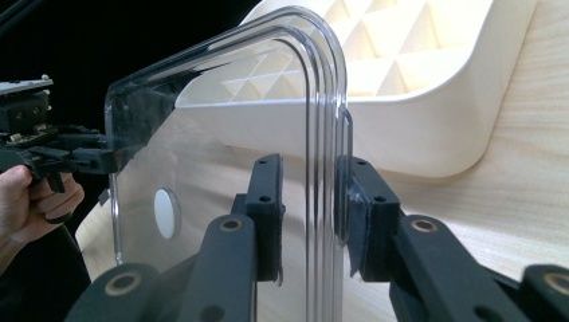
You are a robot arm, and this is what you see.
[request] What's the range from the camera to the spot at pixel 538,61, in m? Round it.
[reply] approximately 0.19 m
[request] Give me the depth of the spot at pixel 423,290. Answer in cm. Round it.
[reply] approximately 6 cm
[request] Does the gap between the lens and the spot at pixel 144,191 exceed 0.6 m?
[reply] no
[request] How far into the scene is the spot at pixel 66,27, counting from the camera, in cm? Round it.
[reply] approximately 101 cm
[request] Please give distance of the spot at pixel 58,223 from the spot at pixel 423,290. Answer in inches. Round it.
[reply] approximately 16 in
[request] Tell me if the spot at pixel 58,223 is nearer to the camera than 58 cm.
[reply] yes
